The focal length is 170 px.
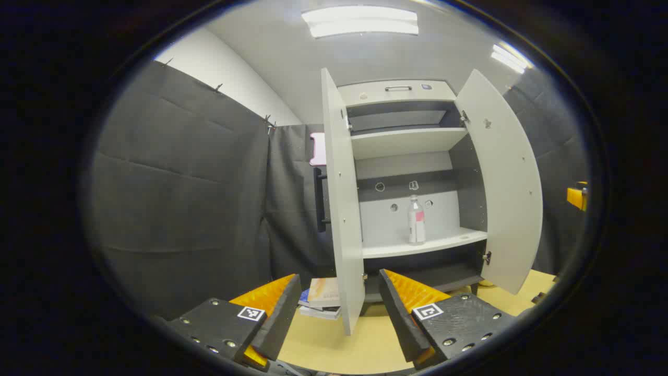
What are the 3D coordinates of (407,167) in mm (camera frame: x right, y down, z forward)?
(366, -131, 778)

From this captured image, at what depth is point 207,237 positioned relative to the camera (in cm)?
61.5

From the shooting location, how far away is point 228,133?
82.9 cm

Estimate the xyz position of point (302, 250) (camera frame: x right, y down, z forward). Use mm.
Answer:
(-191, 416, 935)

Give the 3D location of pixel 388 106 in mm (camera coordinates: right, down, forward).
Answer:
(229, -406, 607)

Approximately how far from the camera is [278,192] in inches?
40.08

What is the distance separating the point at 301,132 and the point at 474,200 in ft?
3.911

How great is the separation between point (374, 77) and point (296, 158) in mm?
1689

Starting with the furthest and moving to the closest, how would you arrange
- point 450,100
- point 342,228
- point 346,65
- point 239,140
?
point 346,65 > point 239,140 > point 450,100 > point 342,228

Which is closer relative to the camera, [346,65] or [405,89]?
[405,89]

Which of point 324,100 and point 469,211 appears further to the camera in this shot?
point 469,211

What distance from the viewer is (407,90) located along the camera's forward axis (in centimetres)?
54.0

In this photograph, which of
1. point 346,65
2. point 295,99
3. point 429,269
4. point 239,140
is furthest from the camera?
point 295,99

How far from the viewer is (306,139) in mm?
1135

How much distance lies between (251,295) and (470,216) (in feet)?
2.665

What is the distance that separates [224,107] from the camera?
0.782 metres

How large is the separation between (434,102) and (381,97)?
24.2cm

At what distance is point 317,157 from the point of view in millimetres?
1069

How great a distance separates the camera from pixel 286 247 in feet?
3.108

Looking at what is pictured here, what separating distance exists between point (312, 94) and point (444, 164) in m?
2.217

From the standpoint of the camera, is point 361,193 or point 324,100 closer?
point 324,100

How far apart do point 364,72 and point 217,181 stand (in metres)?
2.056

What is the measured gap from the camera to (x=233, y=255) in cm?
72.4
